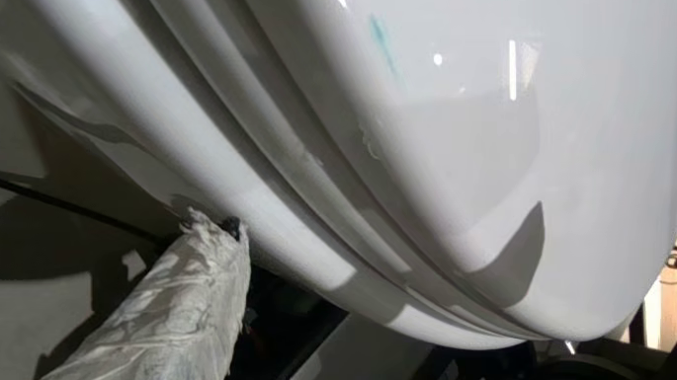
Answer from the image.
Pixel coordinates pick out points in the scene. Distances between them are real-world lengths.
**Question:** Let me check the distance from the spot at pixel column 515, row 78 to the spot at pixel column 483, row 172.
**Answer:** 0.8 inches

**Question:** In the actual world, the spot at pixel column 591, row 195 is how far from the spot at pixel column 413, row 356?
**Answer:** 12.2 inches

**Question:** Which lies at the greater depth: the spot at pixel column 413, row 356 or the spot at pixel column 591, row 195?
**Answer:** The spot at pixel column 413, row 356

**Question:** What distance is the spot at pixel column 483, row 172 from the camera at?
**Answer:** 5.1 inches

**Question:** What is the Euclidean distance between the spot at pixel column 7, row 133 and the spot at pixel column 303, row 104?
**Answer:** 17.7 inches

**Question:** depth of the spot at pixel column 303, row 104
**Answer:** 4.4 inches

